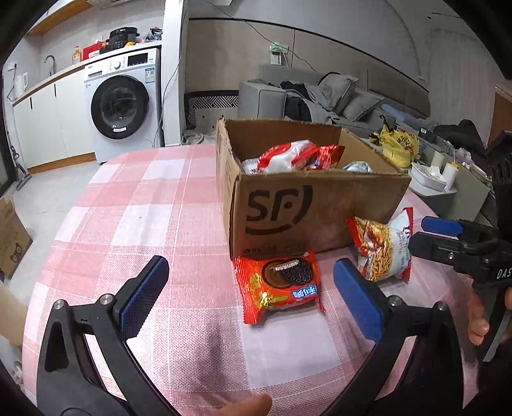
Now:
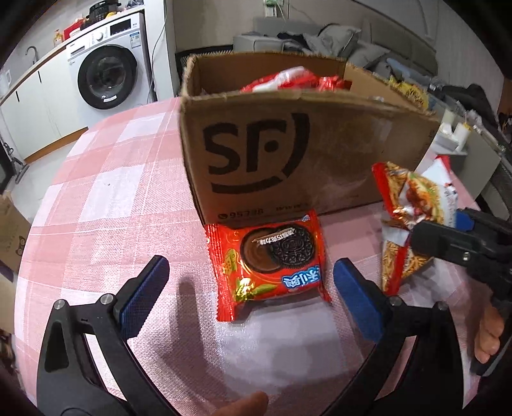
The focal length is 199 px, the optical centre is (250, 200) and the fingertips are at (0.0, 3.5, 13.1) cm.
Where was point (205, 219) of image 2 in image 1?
[233, 252]
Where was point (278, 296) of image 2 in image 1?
[288, 305]
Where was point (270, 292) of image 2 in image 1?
[284, 301]
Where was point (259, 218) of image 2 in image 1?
[273, 253]
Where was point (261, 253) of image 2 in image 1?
[276, 275]
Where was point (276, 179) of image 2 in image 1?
[288, 226]
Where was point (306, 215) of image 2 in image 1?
[306, 252]
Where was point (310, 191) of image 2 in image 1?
[309, 235]
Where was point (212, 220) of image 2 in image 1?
[238, 254]
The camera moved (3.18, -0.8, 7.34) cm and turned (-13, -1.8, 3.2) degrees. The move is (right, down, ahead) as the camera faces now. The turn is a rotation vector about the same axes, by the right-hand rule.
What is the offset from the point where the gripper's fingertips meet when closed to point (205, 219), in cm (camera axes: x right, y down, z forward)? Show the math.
Match in image 1: (233, 252)
Lens distortion: small
Corrected for the turn = (233, 252) rotated by (13, 1.8, -3.2) degrees = (241, 206)
Shift in x = 241 - 205 = 36 px
Pixels from centre = 241 - 250 = -9 px
Depth = (focal length * move right - pixels from centre * move ahead) / shift = (199 * 3.18 - (-9) * 7.34) / 36 = (632.82 - (-66.06)) / 36 = 698.88 / 36 = 19.4 cm
Right of the camera = (x - centre x) * depth / focal length = (205 - 250) * 19.4 / 199 = -4.4 cm
Down from the camera = (y - centre y) * depth / focal length = (219 - 200) * 19.4 / 199 = 1.9 cm
From the fingertips = (right, down, depth) - fingertips = (-4.4, 1.9, 19.4) - (0.0, 3.5, 13.1) = (-4.4, -1.6, 6.3) cm
Is that point where the fingertips would close? no
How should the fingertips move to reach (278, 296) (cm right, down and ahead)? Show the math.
Match in image 1: (288, 305)
Lens distortion: too large to triangulate
Depth by eye ~ 13.9 cm
Right of the camera ~ 2.2 cm
Down from the camera ~ 7.4 cm
From the fingertips = (right, down, depth) - fingertips = (2.2, 7.4, 13.9) - (0.0, 3.5, 13.1) = (2.2, 3.9, 0.8) cm
Is that point where the fingertips would close? no
